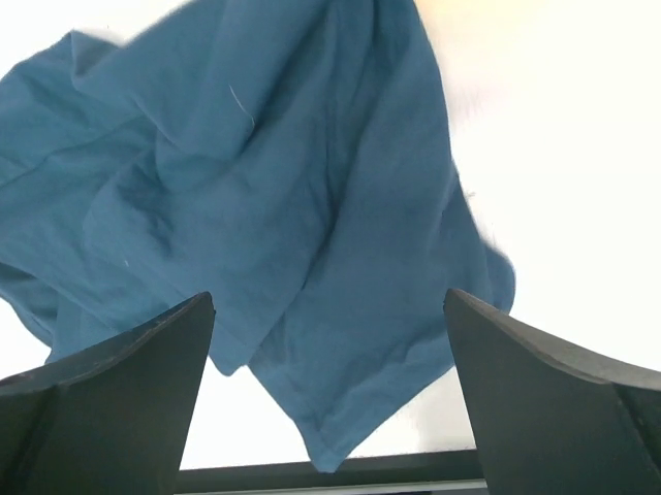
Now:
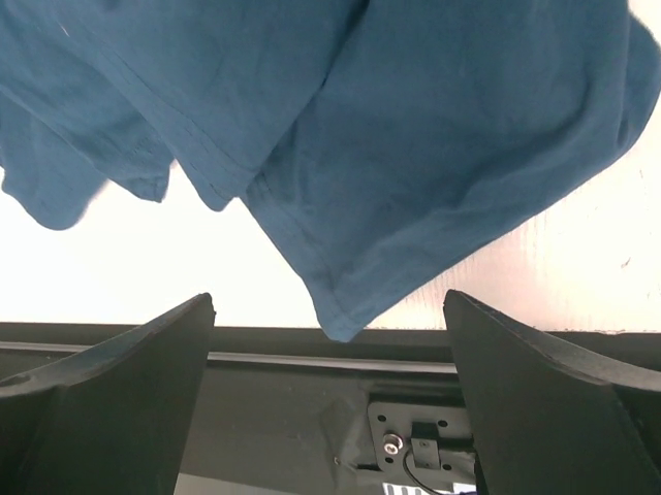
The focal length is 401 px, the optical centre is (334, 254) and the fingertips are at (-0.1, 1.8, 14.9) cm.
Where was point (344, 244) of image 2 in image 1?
[325, 392]
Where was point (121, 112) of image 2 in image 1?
[152, 304]
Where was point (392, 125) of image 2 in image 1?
[352, 310]
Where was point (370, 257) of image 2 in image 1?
[345, 401]
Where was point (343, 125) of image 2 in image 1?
[318, 311]
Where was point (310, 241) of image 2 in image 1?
[298, 390]
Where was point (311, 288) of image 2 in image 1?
[301, 428]
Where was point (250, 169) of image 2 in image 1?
[253, 347]
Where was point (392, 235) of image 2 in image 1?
[360, 384]
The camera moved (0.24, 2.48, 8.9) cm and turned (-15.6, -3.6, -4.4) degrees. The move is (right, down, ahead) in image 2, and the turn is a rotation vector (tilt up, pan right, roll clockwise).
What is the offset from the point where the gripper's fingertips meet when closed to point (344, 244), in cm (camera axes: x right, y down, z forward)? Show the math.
Same point in image 1: (325, 392)
Lens distortion: small
With the camera's turn undone = (325, 392) rotated by (15.6, 3.6, 4.4) degrees = (344, 278)
Parallax in y = 278 - 244 = 34 px
Pixels from centre = 278 - 254 = 24 px
Depth = (focal length * move down - pixels from centre * move ahead) / parallax = (401 * 2.48 - 24 * 8.9) / 34 = (994.48 - 213.6) / 34 = 780.88 / 34 = 23.0 cm
Right of the camera = (x - centre x) * depth / focal length = (344 - 334) * 23.0 / 401 = 0.6 cm
Down from the camera = (y - centre y) * depth / focal length = (244 - 254) * 23.0 / 401 = -0.6 cm
Offset = (right, down, depth) - fingertips = (0.6, -0.6, 23.0) - (-0.1, 1.8, 14.9) = (0.7, -2.4, 8.1) cm
Between the fingers? no
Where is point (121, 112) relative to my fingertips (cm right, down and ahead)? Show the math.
Same point in image 1: (152, 304)
Lens distortion: small
With the camera's turn undone = (152, 304) rotated by (15.6, 3.6, 4.4) degrees = (181, 181)
Parallax in y = 181 - 112 = 69 px
Pixels from centre = 181 - 254 = -73 px
Depth = (focal length * move down - pixels from centre * move ahead) / parallax = (401 * 2.48 - (-73) * 8.9) / 69 = (994.48 - (-649.7)) / 69 = 1644.18 / 69 = 23.8 cm
Right of the camera ≈ -12.9 cm
Down from the camera ≈ -8.6 cm
Offset = (right, down, depth) - fingertips = (-12.9, -8.6, 23.8) - (-0.1, 1.8, 14.9) = (-12.8, -10.4, 8.9) cm
Between the fingers? no
